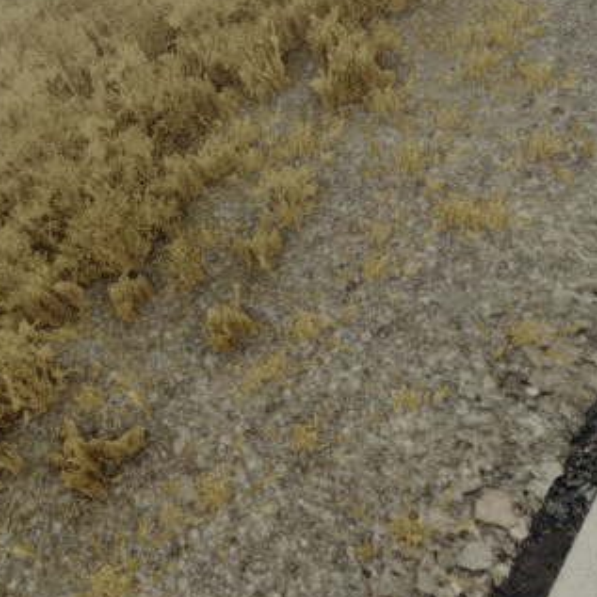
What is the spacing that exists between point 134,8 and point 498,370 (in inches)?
197

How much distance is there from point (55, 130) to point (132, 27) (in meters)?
1.92

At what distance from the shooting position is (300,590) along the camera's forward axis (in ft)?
10.00

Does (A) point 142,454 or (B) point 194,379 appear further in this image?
(B) point 194,379

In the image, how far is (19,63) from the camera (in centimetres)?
673

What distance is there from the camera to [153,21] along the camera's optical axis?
245 inches

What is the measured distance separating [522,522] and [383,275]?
1.65m

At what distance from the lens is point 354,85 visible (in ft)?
17.1

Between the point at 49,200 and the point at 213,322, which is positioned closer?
the point at 213,322

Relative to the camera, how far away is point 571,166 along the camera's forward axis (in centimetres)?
441

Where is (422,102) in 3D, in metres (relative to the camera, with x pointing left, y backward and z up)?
(-0.92, -5.08, 1.53)

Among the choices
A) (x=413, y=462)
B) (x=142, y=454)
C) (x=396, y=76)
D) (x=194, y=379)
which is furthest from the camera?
(x=396, y=76)

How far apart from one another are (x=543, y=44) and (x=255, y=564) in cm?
445

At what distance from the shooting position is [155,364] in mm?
4010

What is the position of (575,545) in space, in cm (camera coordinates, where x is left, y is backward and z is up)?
(-118, -290, -109)

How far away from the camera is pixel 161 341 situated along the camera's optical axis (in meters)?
4.12

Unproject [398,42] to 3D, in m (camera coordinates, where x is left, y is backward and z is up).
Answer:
(-0.78, -5.44, 2.16)

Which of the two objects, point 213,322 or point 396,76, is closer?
point 213,322

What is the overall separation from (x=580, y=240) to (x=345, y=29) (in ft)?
9.79

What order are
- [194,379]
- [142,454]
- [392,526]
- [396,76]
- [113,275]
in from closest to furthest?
[392,526] < [142,454] < [194,379] < [113,275] < [396,76]

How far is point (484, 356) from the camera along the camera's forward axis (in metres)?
3.68

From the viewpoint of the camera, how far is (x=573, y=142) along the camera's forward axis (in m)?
4.54

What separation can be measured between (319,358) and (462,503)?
1.15 meters
